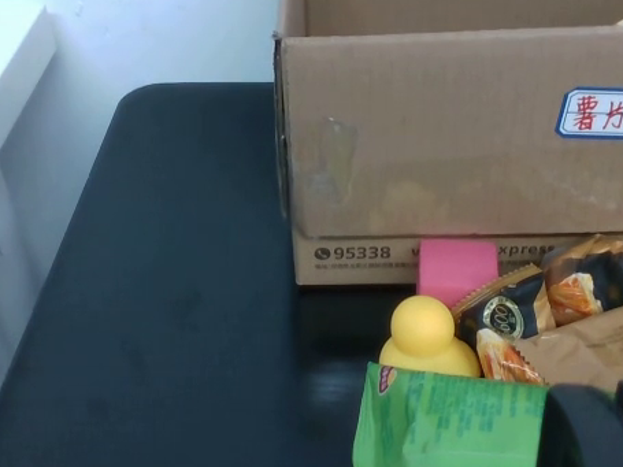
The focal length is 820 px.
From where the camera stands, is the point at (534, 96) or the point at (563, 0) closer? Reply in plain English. The point at (534, 96) is closer to the camera.
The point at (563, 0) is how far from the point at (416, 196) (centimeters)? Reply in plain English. It's about 20.9 centimeters.
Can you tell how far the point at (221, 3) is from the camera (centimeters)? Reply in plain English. The camera is 55.9 centimeters from the point at (221, 3).
